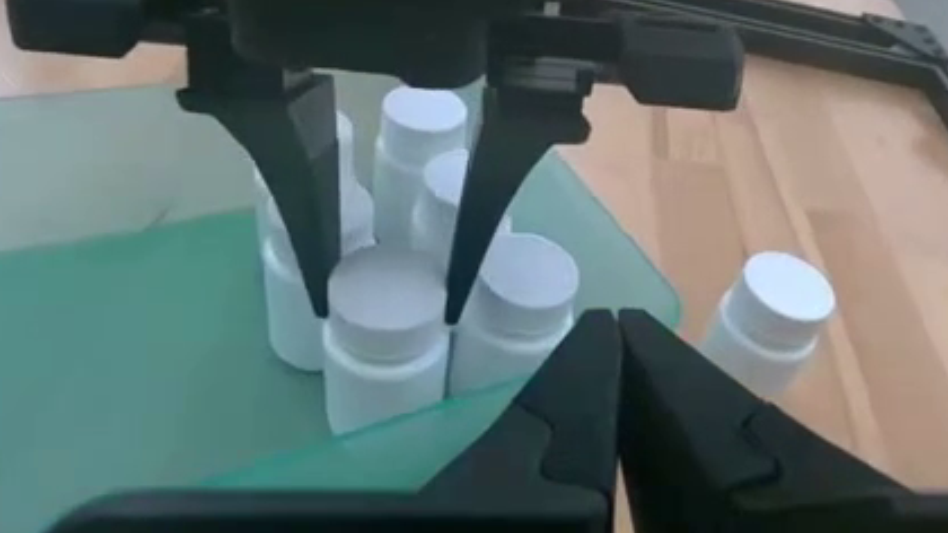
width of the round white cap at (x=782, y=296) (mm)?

32 mm

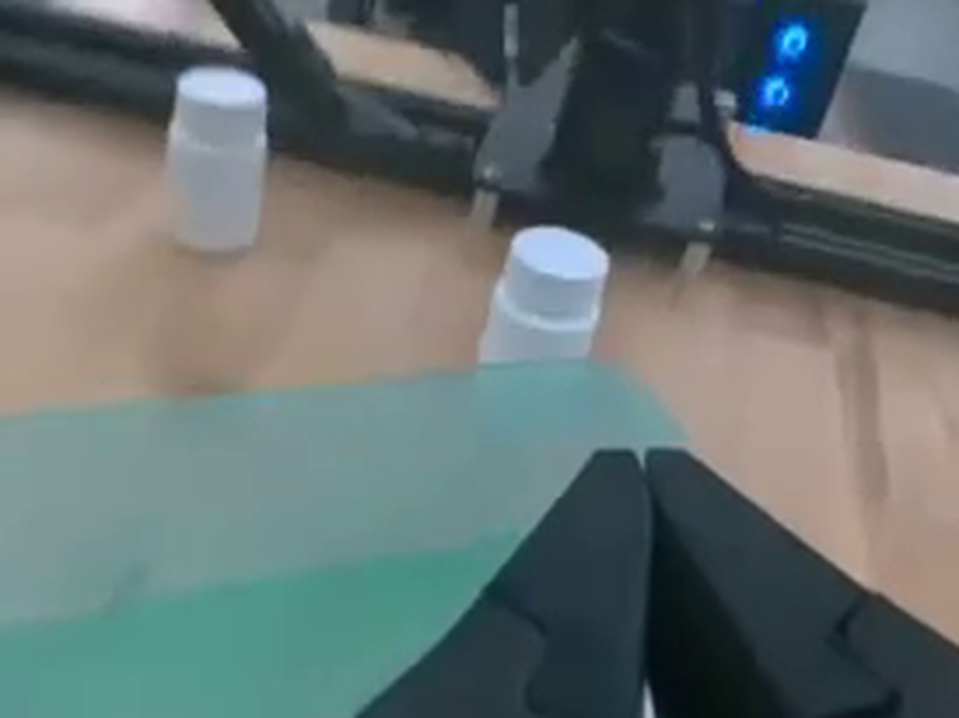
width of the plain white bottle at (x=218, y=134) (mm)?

38 mm

